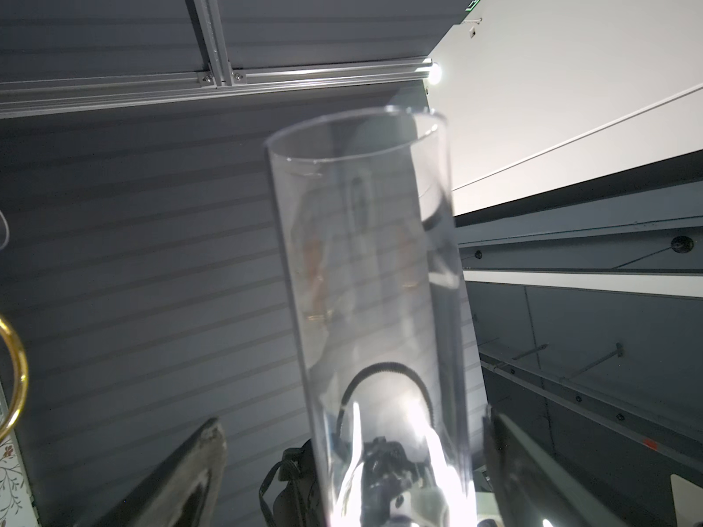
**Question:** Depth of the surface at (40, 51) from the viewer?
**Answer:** It's roughly 0.469 m from the lens.

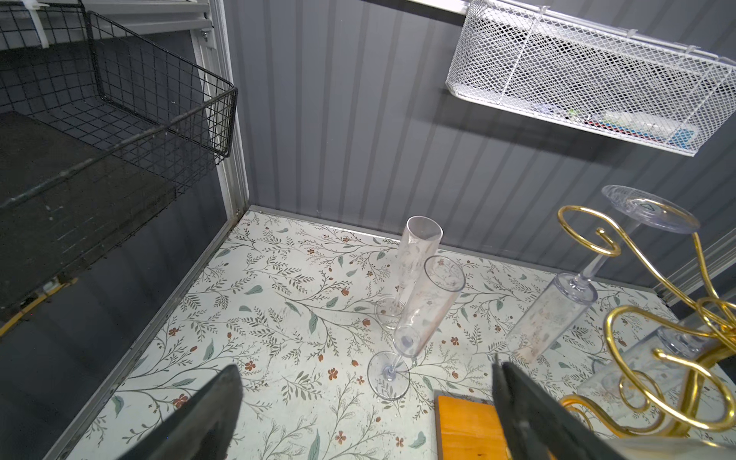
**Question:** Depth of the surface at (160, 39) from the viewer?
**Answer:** It's roughly 0.378 m from the lens.

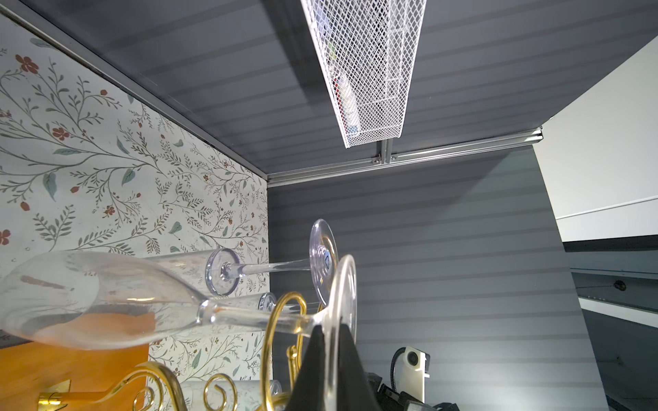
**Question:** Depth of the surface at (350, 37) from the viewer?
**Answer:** It's roughly 0.262 m from the lens.

